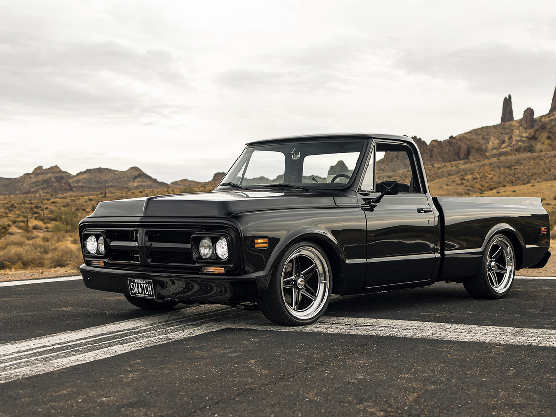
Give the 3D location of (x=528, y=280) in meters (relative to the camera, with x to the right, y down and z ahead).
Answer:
(4.30, 1.24, 11.56)

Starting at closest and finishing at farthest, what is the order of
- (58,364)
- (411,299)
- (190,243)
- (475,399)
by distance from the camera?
(475,399) → (58,364) → (190,243) → (411,299)

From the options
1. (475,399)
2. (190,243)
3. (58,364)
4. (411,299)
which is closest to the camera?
(475,399)

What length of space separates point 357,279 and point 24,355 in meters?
3.25

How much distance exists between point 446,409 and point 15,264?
16.2 meters

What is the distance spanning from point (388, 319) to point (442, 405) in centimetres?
307

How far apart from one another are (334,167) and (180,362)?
334 centimetres

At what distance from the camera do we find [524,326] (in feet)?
21.9

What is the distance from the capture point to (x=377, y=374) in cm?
471

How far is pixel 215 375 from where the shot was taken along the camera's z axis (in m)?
4.74

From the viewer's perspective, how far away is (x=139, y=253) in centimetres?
680

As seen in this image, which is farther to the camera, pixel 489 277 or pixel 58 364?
pixel 489 277

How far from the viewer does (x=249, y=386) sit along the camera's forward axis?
14.5 feet

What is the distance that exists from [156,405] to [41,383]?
1024mm

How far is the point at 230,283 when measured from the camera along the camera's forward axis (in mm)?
6091

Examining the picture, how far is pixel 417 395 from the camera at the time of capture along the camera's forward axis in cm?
419

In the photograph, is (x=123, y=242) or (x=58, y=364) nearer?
(x=58, y=364)

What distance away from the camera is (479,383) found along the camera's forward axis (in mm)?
4471

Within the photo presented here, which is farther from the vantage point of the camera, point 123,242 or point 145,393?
point 123,242

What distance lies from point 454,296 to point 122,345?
5.03 meters

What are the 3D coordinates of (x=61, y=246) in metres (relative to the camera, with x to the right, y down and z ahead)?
(-7.63, 1.33, 24.75)

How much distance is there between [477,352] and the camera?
5.41m

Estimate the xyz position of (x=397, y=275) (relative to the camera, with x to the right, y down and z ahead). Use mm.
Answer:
(1332, 750, 7580)
